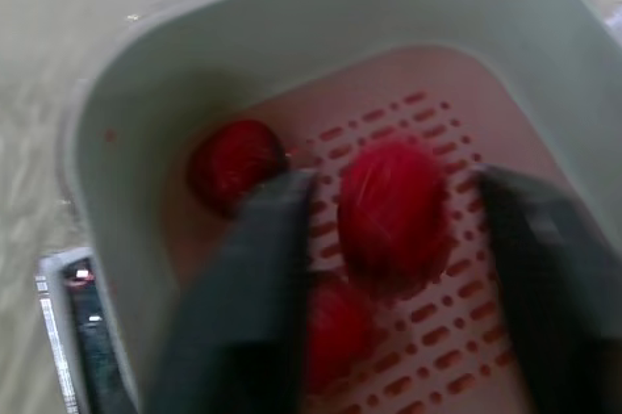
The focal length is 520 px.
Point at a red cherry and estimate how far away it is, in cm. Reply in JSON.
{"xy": [241, 155], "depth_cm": 16.4}
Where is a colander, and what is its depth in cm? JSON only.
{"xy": [449, 30], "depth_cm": 17.8}
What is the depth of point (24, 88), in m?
0.207
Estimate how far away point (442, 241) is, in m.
0.094
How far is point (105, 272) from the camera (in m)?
0.114
